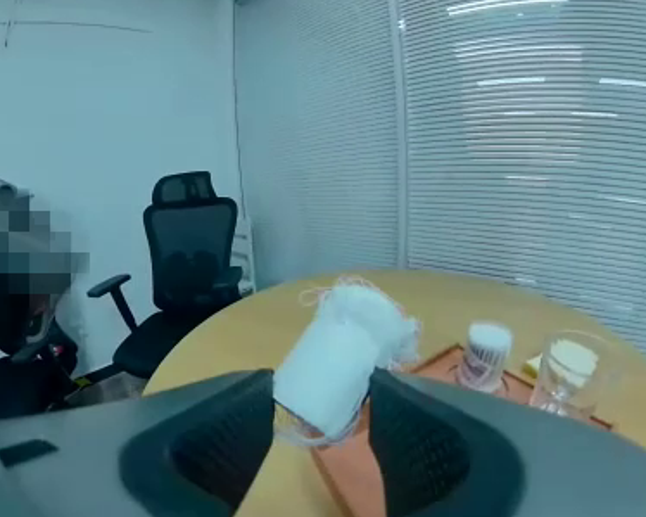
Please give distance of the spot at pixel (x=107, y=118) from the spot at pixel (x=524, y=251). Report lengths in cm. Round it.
202 centimeters.

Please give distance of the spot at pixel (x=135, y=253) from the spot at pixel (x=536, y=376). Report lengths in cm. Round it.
175 centimeters.

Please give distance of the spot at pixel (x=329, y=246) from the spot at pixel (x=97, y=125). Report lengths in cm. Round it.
143 centimeters.

